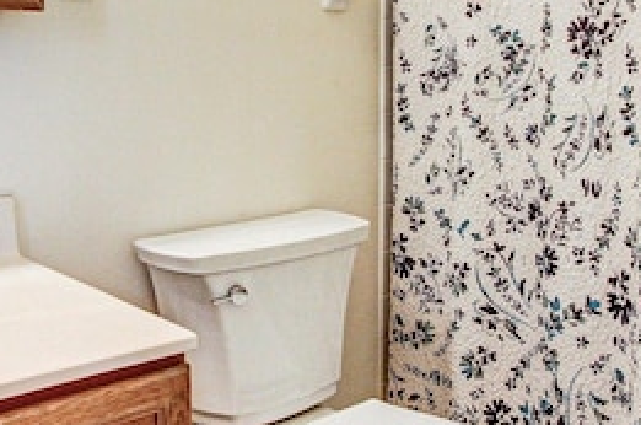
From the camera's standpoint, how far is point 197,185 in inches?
63.2

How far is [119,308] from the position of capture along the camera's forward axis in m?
1.12

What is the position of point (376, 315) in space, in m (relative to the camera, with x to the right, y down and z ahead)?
(0.13, 0.24, 2.02)

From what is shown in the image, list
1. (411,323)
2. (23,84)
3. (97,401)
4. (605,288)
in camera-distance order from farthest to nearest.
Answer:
(411,323)
(605,288)
(23,84)
(97,401)

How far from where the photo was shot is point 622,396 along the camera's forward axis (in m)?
1.60

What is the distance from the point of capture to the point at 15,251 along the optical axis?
1.35 meters

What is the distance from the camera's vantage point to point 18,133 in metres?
1.35

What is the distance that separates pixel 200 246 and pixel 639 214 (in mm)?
775

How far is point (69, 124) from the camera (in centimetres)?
141

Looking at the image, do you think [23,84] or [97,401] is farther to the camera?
[23,84]

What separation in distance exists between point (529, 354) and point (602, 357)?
16cm

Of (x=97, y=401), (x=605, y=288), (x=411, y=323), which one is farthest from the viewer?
(x=411, y=323)

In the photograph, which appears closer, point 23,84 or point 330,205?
point 23,84

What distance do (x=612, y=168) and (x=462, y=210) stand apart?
35 centimetres

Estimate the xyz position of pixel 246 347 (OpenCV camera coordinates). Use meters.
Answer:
(-0.13, 0.24, 1.50)

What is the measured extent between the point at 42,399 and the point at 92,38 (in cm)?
72

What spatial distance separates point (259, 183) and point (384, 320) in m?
0.53

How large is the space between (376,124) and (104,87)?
72 centimetres

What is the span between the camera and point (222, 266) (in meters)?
1.42

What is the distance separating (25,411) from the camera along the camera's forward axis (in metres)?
0.90

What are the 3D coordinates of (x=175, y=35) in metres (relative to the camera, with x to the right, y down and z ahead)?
(-0.28, -0.34, 1.53)

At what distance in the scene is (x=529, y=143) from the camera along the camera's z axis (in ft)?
5.43

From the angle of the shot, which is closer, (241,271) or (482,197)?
(241,271)
